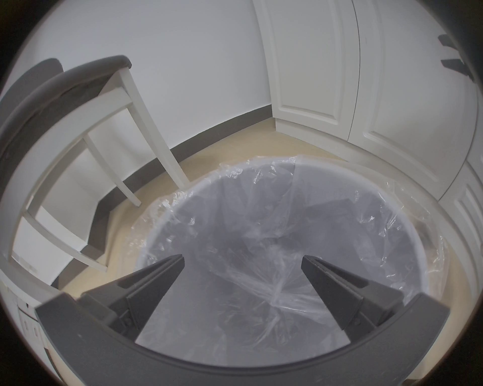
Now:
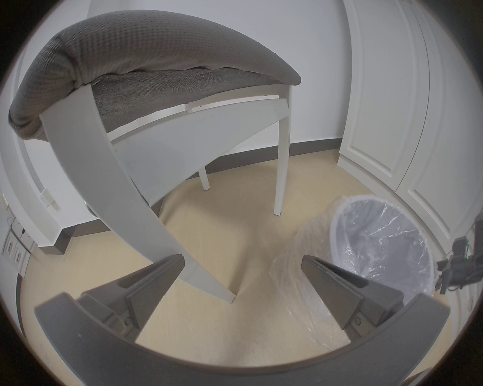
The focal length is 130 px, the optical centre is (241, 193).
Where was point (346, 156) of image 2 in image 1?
[282, 119]
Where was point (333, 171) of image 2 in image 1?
[272, 139]
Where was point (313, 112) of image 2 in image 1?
[232, 84]
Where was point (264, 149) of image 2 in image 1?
[186, 141]
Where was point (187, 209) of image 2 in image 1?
[124, 233]
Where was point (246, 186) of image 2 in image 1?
[173, 189]
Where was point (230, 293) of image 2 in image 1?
hidden
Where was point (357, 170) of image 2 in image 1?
[298, 129]
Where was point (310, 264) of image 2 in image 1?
on the gripper
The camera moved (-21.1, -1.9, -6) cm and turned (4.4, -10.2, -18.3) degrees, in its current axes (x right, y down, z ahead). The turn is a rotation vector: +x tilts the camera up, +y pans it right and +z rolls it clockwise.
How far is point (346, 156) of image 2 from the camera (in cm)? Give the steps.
Match in image 1: (282, 119)
Lens distortion: too large to triangulate
Depth by eye: about 61.8 cm
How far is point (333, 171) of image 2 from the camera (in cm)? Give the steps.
Match in image 1: (272, 139)
Lens distortion: too large to triangulate
Depth by eye: about 66.7 cm
